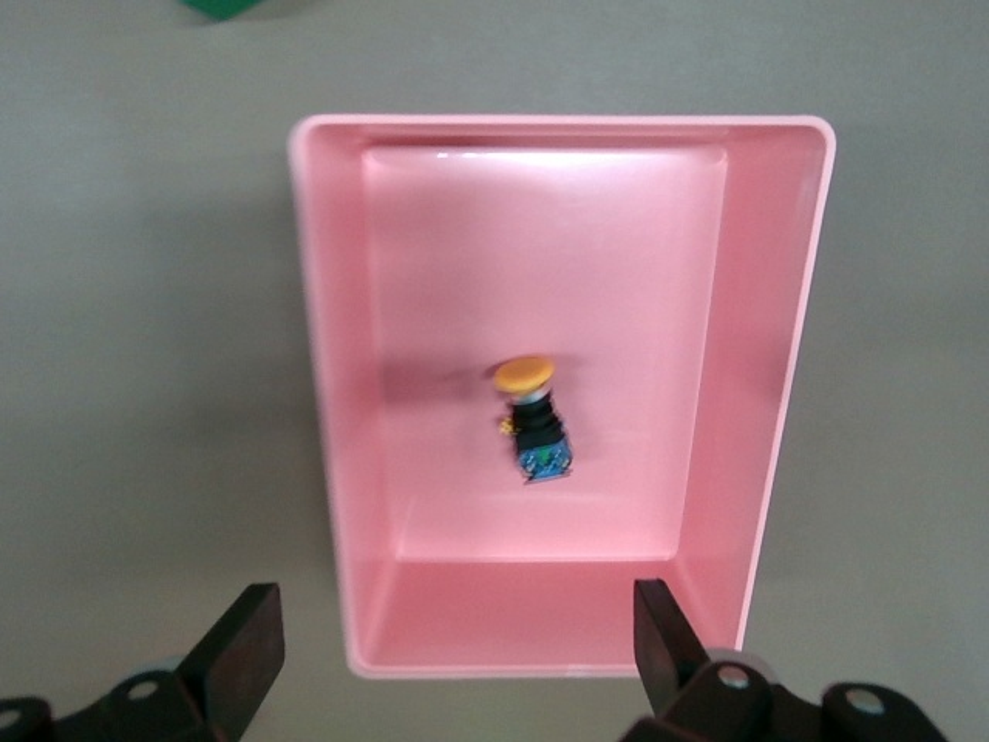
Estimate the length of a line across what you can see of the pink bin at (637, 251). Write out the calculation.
Physical size ≈ 24.6 cm
Opposite edges: (319, 395), (788, 397)
Size in the image = sqrt((788 - 319)^2 + (397 - 395)^2) = 469 px
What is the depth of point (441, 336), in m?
0.40
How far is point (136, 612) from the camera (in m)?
0.48
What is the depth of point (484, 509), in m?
0.45
